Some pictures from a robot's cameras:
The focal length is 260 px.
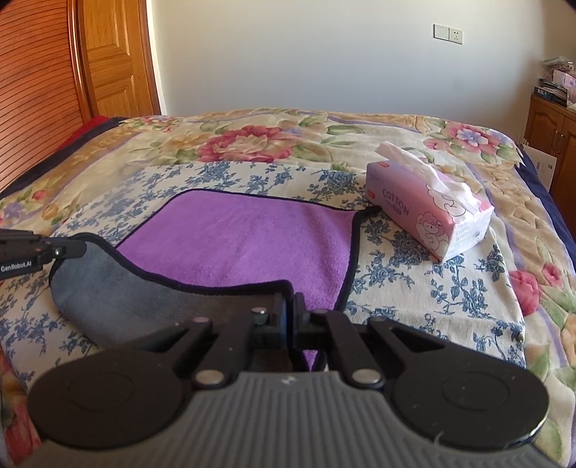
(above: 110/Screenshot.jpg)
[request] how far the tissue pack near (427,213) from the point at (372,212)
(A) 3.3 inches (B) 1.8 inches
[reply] A
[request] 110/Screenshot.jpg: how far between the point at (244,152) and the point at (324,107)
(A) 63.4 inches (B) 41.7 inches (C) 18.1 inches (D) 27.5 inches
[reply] B
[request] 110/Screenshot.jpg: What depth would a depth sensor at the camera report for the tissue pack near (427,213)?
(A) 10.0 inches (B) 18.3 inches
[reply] A
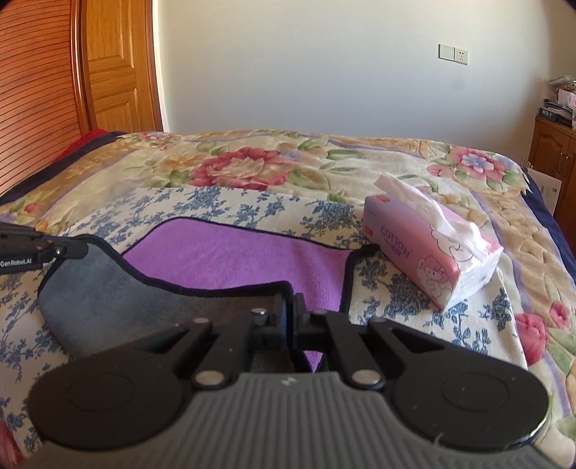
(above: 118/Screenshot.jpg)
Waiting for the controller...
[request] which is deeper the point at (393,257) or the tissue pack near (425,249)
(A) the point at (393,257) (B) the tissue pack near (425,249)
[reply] A
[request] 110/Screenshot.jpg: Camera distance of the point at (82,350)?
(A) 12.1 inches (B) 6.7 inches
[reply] B
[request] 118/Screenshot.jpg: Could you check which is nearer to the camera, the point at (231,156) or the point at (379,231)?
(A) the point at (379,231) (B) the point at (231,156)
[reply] A
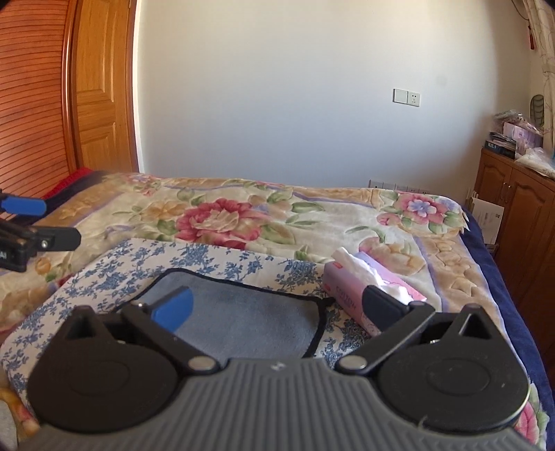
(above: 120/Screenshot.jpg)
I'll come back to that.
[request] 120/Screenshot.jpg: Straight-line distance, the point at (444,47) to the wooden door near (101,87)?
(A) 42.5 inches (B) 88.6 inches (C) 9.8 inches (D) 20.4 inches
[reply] B
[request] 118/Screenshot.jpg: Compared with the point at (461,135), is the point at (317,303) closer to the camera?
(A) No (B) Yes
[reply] B
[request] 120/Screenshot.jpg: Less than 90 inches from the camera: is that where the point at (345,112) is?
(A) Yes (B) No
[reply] A
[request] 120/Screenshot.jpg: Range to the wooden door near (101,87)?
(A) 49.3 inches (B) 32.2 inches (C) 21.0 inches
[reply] A
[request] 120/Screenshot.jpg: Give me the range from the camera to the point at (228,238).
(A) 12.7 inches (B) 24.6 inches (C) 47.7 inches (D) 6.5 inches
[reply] B
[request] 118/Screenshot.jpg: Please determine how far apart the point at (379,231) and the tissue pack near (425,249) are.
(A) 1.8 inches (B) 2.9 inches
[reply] B
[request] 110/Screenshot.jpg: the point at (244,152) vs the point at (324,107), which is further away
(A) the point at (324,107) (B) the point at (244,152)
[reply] A
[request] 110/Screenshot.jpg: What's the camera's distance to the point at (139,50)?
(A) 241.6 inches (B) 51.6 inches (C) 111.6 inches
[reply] B
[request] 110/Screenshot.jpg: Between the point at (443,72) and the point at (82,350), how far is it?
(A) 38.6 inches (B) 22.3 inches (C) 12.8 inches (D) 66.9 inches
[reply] D
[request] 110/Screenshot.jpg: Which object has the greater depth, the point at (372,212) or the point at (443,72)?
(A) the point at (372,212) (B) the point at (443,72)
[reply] B
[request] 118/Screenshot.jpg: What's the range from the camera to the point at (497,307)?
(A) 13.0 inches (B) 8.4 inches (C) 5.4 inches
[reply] B
